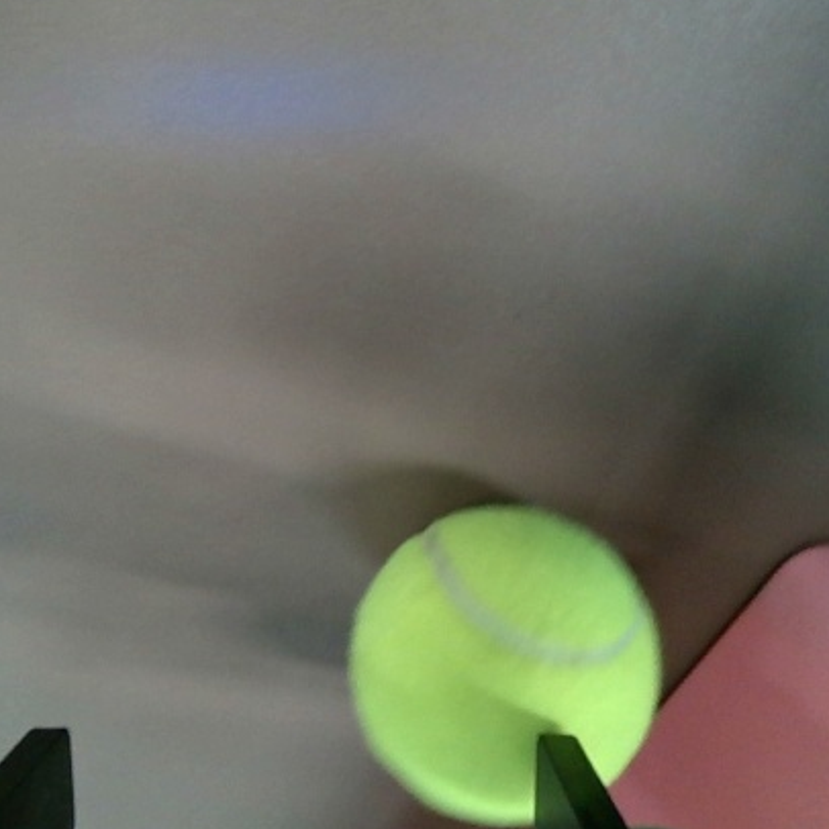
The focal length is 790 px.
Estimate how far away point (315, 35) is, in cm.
10.6
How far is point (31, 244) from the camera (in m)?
0.114
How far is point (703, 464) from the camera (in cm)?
15.5
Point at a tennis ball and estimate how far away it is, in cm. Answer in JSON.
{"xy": [505, 631], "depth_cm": 13.5}
